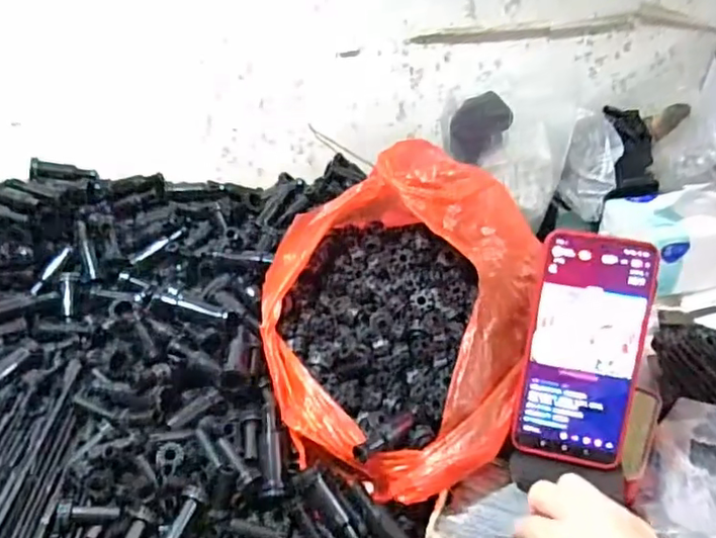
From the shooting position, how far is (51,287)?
62.8 cm

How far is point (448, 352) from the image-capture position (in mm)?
478

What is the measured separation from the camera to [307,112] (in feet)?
2.318

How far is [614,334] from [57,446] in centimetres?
41.2

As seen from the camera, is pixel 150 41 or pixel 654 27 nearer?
pixel 150 41

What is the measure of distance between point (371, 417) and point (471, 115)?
12.80 inches

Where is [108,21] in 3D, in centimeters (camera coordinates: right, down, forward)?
(-25.9, -25.7, 63.4)

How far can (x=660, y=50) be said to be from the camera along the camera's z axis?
29.53 inches

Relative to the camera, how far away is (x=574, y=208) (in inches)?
27.06

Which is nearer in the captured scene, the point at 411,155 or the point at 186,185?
the point at 411,155

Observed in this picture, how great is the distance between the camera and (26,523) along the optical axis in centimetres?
40.7

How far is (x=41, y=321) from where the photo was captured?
1.982ft

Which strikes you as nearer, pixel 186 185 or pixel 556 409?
pixel 556 409

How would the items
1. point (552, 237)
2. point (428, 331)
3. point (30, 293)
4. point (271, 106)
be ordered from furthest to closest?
point (271, 106), point (30, 293), point (428, 331), point (552, 237)

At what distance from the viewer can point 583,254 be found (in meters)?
0.432

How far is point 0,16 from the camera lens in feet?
1.973

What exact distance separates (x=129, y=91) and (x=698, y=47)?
706 millimetres

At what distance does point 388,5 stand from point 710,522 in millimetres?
549

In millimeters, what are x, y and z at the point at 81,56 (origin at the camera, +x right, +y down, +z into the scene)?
(-292, -225, 643)

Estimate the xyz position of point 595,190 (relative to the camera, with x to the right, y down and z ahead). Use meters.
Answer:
(0.261, -0.086, 0.672)

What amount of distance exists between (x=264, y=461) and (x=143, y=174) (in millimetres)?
410

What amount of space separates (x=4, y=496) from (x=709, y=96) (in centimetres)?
87.2

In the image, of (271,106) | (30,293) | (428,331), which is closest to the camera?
(428,331)
